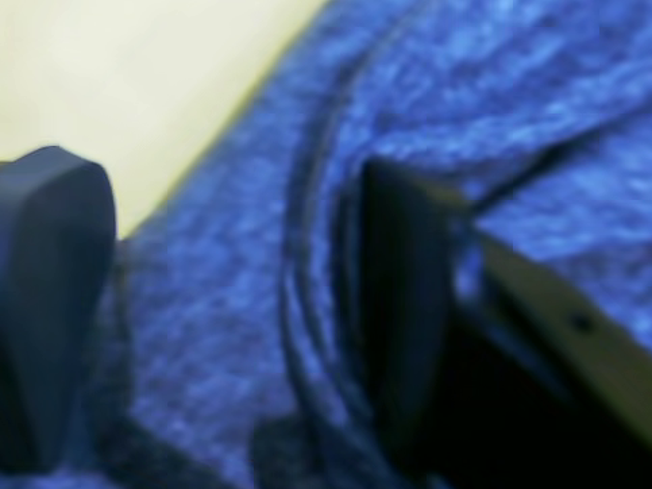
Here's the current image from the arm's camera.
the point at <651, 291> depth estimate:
14.2 centimeters
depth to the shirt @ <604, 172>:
14.5 centimeters
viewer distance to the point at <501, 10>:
13.3 centimeters
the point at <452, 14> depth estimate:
13.2 centimeters
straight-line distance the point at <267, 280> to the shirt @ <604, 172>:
6.6 centimeters
